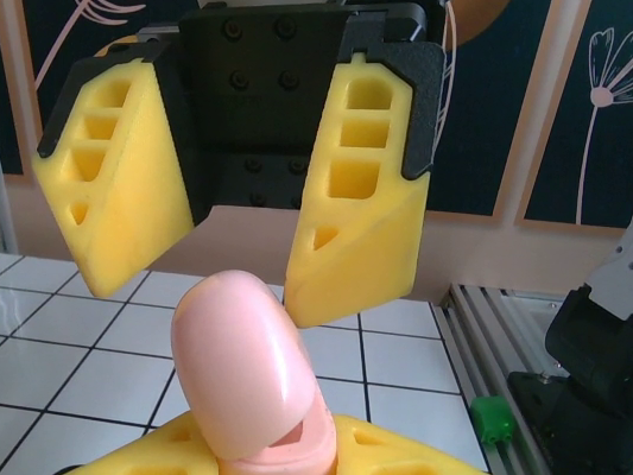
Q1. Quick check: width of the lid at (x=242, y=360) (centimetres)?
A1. 2.1

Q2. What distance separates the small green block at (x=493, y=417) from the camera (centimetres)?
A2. 44.3

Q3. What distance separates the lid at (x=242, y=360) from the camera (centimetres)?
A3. 7.0

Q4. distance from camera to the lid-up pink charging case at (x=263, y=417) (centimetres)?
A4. 6.8

